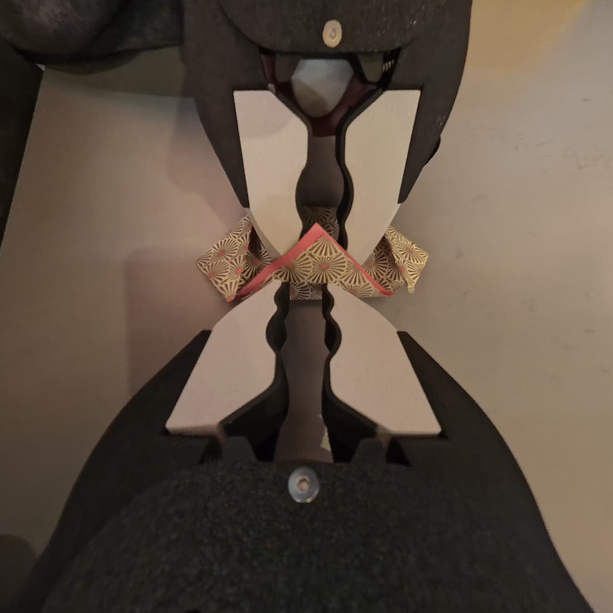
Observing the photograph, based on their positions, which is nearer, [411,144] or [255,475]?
[255,475]

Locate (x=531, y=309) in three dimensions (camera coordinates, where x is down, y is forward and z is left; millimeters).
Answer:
(2, 169, -147)

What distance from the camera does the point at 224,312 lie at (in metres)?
0.152

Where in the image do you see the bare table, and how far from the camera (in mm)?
[497,232], 176 mm

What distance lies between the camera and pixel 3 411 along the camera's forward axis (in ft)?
0.438

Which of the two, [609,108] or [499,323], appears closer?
[499,323]

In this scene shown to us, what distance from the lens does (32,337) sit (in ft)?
0.462

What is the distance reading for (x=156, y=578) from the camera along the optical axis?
0.038 metres

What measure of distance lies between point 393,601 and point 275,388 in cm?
4.5

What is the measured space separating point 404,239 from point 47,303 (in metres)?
0.212

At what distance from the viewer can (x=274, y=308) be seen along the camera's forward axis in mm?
104

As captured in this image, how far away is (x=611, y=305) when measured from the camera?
17.4 centimetres

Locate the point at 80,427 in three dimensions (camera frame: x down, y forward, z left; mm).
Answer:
(64, 135, 119)

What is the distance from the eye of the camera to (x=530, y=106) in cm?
19.7

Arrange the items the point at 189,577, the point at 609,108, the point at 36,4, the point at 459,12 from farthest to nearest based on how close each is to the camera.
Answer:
the point at 609,108 > the point at 36,4 > the point at 459,12 > the point at 189,577

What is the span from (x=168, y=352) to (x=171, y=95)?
0.171m

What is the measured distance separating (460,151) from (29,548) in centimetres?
34.1

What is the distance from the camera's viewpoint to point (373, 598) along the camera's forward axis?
0.037 meters
